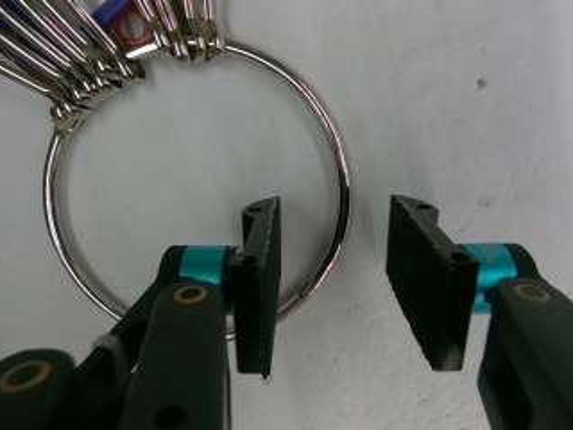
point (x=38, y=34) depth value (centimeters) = 9.9
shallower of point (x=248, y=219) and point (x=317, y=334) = point (x=248, y=219)
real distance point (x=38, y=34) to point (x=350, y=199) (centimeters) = 9.1
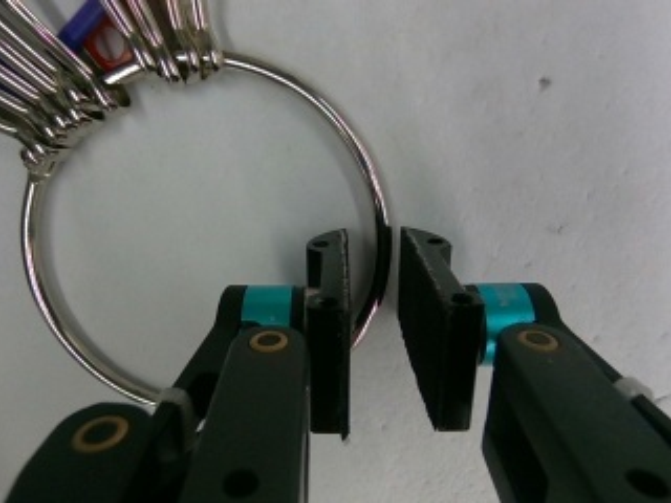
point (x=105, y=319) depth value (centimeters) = 11.4
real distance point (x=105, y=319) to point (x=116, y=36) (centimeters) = 6.7
